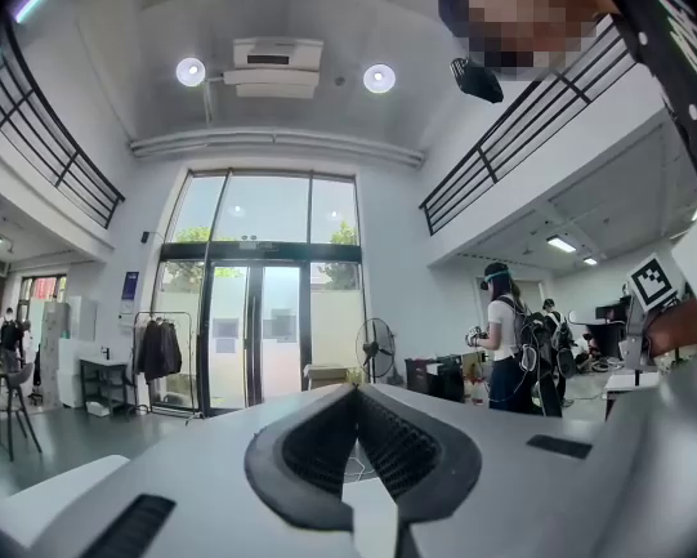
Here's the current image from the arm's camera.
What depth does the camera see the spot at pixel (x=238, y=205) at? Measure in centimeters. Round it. 299
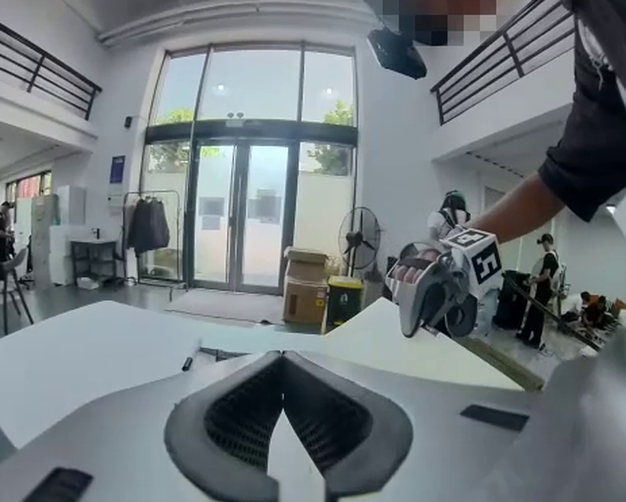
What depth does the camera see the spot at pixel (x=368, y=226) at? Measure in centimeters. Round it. 269
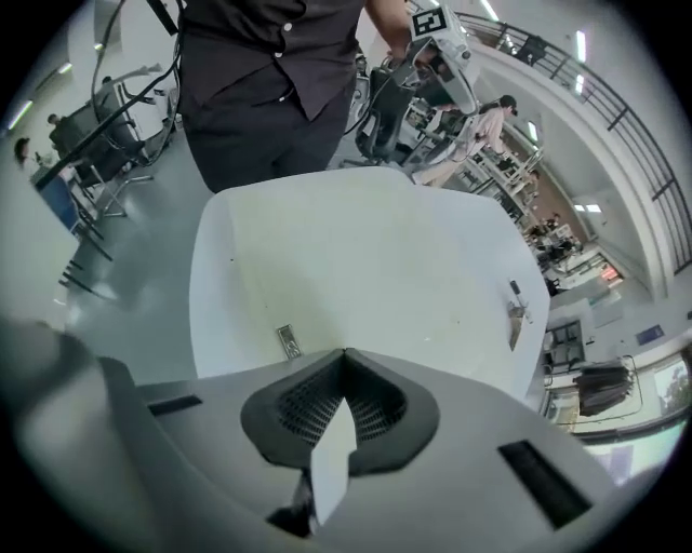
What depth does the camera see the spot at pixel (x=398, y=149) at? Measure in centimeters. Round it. 111
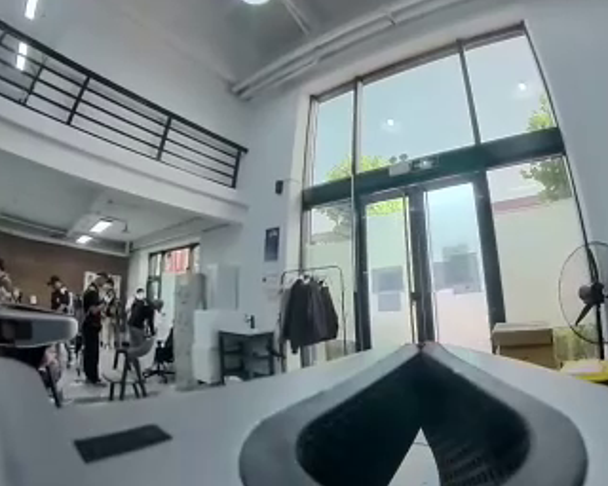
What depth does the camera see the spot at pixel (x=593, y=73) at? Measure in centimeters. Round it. 148
